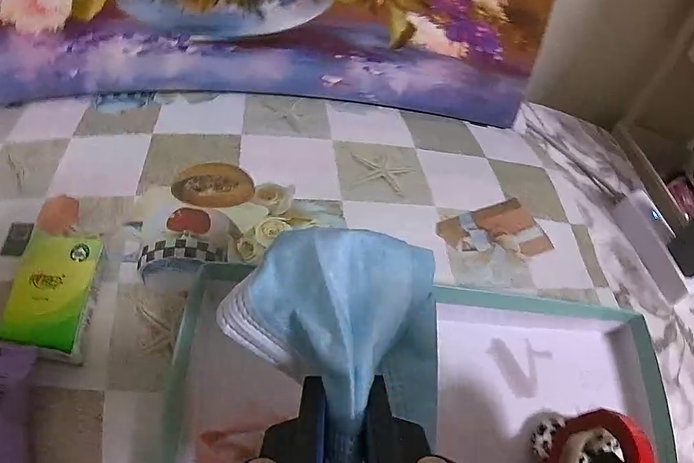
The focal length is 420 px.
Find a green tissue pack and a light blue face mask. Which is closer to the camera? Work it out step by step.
Green tissue pack: at (51, 298), depth ≈ 16.9 cm
Light blue face mask: at (340, 307), depth ≈ 11.4 cm
Depths: 11.4 < 16.9
Closer to the camera: light blue face mask
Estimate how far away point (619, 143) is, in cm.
44.6
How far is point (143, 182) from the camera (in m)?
0.245
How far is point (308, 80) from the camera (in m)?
0.311
